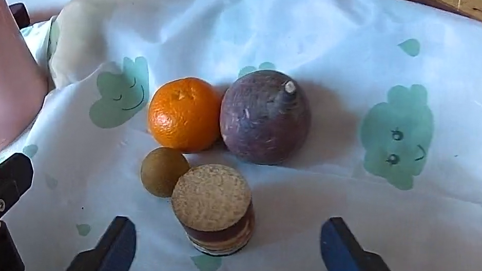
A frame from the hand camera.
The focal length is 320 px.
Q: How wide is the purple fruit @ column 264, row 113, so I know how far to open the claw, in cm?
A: 5 centimeters
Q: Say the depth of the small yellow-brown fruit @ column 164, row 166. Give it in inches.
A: 6 inches or so.
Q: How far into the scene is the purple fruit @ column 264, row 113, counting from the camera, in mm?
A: It's about 151 millimeters away.
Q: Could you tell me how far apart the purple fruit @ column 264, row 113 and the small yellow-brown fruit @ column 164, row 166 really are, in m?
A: Roughly 0.06 meters in a straight line.
